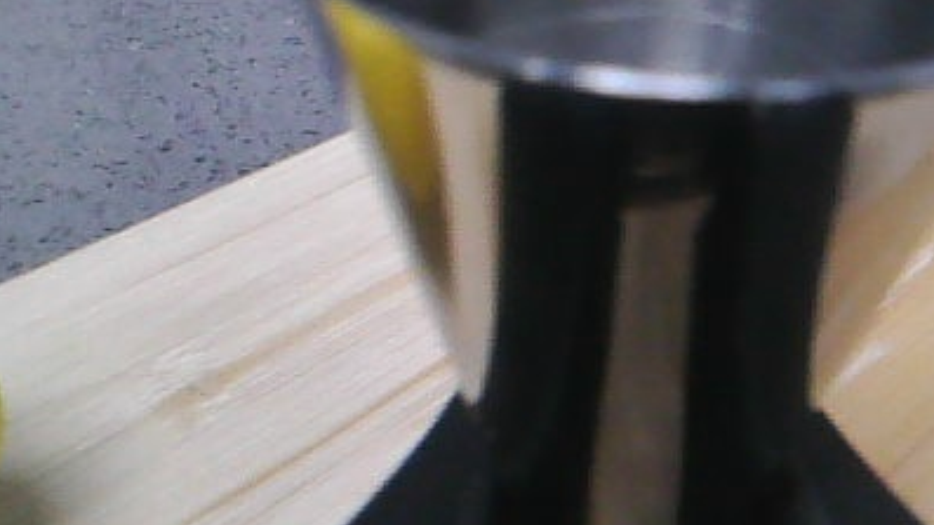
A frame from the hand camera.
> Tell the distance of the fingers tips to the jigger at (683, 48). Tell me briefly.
The jigger at (683, 48) lies roughly 46 millimetres from the fingertips.
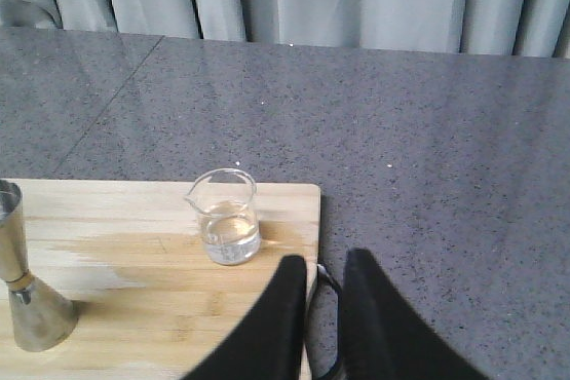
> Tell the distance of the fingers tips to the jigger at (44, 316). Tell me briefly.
The jigger at (44, 316) lies roughly 295 millimetres from the fingertips.
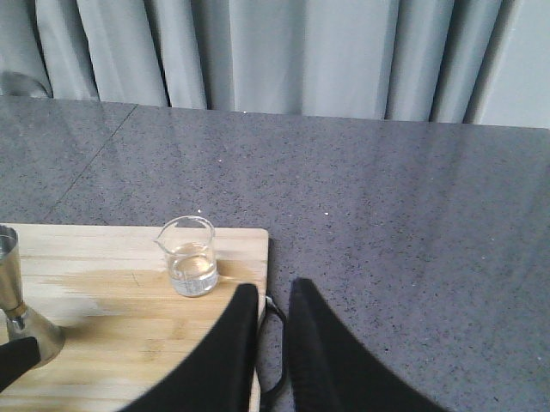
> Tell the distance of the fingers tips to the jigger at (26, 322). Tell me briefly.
The jigger at (26, 322) lies roughly 290 millimetres from the fingertips.
